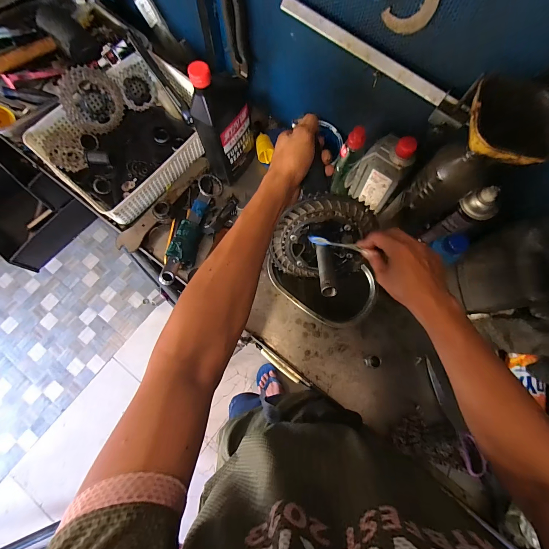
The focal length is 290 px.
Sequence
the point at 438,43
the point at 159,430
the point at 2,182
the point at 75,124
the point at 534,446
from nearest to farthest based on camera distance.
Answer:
the point at 159,430 < the point at 534,446 < the point at 438,43 < the point at 75,124 < the point at 2,182

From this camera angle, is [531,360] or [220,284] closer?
[220,284]

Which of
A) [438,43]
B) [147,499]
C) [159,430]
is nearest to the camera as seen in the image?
[147,499]

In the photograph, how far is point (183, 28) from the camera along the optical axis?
2.012 ft

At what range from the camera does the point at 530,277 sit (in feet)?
1.423

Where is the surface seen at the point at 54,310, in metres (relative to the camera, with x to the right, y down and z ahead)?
(-1.084, 0.176, 1.418)

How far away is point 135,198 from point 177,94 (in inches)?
10.48

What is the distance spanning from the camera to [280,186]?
35.8 centimetres

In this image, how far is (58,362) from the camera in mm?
1346

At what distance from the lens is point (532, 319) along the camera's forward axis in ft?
1.670

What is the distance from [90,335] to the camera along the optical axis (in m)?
1.380

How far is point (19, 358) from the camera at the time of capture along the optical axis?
1335 millimetres

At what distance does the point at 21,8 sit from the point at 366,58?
2.445ft

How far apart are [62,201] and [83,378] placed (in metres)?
0.848

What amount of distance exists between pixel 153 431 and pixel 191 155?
0.552 metres

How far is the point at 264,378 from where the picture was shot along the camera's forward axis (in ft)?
4.312

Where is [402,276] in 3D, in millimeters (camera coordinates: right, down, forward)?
(181, 3, 407)

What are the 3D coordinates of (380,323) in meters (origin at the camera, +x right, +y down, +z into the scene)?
(0.210, 0.098, 0.569)

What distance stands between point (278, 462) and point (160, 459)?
0.491 feet

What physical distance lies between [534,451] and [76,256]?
1743 mm

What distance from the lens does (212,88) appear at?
444mm

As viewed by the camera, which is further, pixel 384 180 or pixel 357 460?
pixel 384 180
